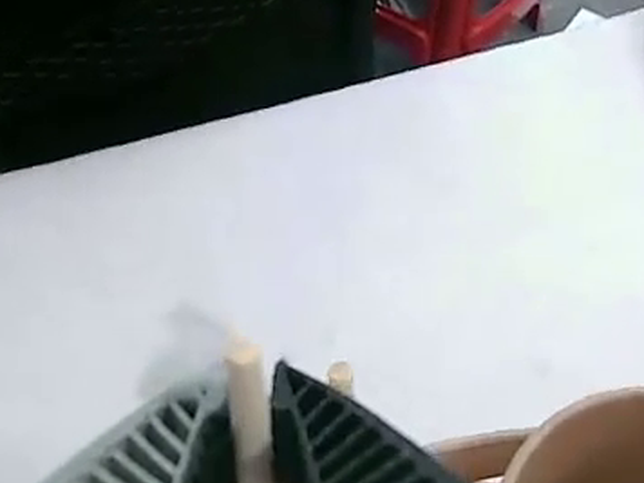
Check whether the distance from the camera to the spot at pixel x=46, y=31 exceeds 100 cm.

No.

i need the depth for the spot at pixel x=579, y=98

44.4 cm from the camera.

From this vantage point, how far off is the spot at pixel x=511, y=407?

Approximately 36.1 cm.

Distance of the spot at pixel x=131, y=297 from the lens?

It's roughly 40.2 cm from the lens.

